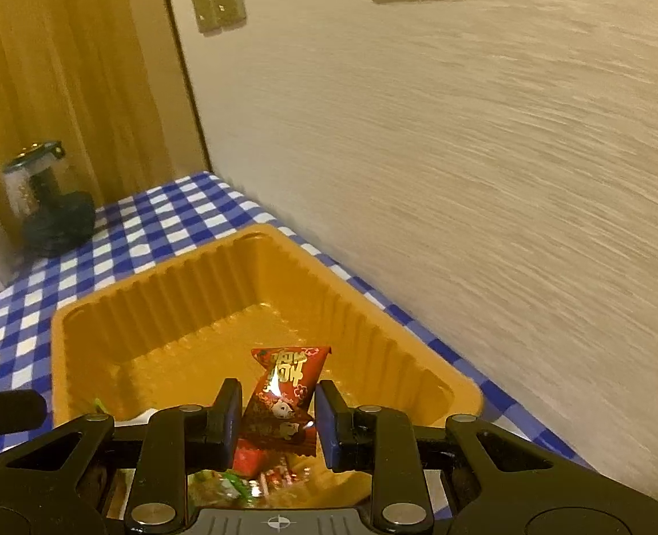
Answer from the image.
Q1. the camera and point (59, 145) less than 1000mm apart?
[a] No [b] Yes
A1. b

Q2. Looking at this photo, would you say point (275, 164) is nearer to the camera than point (495, 89)?
[a] No [b] Yes
A2. a

Q3. Figure out whether point (161, 103) or point (419, 296) is nearer the camera.
[a] point (161, 103) [b] point (419, 296)
A3. b

Q4. Point (158, 471) nearer to the lens than point (73, 332)?
[a] Yes [b] No
A4. a

Q5. Q: distance between point (73, 332) and point (419, 296)?
[a] 37mm [b] 73mm [c] 144mm [d] 284mm
A5. d

